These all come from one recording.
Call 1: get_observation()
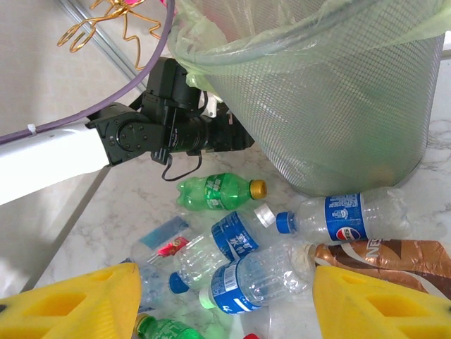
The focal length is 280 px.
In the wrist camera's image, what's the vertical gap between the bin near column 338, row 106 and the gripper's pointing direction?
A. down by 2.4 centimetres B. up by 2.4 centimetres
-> B
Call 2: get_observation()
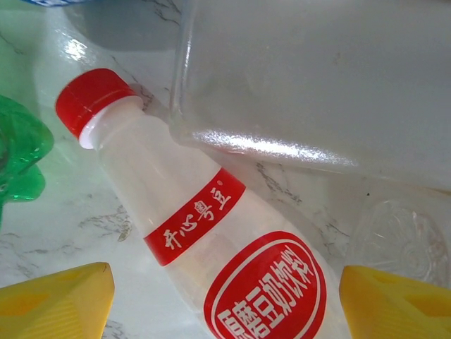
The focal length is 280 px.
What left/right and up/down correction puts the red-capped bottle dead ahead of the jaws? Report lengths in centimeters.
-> Left by 0.5 centimetres, then up by 1.4 centimetres.
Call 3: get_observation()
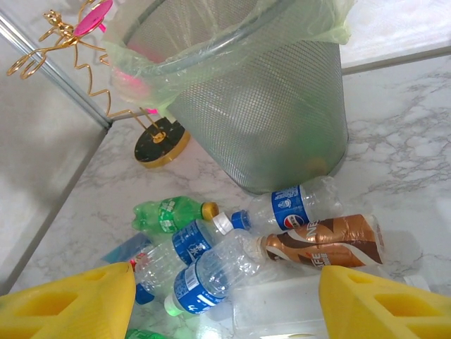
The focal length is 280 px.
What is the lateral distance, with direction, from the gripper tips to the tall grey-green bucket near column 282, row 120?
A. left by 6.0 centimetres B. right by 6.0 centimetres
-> B
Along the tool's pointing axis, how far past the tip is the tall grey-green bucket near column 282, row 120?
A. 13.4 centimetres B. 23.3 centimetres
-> B
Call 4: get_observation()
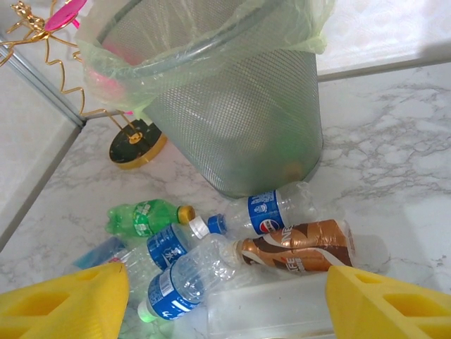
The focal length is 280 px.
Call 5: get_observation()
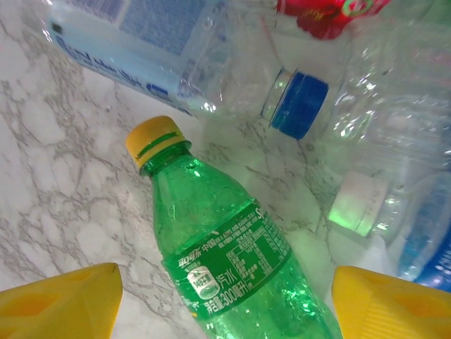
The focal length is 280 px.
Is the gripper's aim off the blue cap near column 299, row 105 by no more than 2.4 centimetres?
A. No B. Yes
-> A
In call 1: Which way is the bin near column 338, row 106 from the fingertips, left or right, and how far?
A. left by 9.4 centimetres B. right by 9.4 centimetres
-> B
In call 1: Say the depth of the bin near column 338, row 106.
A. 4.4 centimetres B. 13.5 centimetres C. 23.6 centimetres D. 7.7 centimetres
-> C
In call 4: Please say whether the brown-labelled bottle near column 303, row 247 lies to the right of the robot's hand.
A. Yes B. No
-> A
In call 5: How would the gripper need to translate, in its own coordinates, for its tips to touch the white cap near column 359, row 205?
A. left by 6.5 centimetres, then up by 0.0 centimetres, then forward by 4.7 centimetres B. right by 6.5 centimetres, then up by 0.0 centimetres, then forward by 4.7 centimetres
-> B
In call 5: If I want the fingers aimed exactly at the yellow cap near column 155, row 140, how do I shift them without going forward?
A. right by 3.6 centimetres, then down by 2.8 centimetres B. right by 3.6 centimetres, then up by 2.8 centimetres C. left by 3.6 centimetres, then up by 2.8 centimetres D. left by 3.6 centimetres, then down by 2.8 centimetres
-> C
